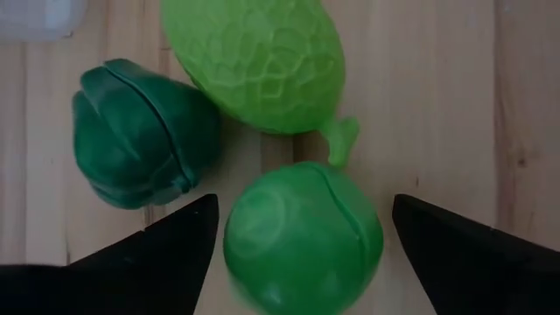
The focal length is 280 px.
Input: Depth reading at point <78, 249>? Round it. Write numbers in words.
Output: thirteen centimetres
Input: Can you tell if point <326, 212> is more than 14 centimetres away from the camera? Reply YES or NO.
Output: NO
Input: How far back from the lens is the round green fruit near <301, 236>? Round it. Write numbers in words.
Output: seven centimetres
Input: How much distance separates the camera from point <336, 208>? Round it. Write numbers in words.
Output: eight centimetres
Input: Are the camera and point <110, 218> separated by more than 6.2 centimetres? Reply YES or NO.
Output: YES
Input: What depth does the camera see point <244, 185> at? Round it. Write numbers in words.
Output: twelve centimetres
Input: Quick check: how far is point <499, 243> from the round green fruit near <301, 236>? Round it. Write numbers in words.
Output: five centimetres
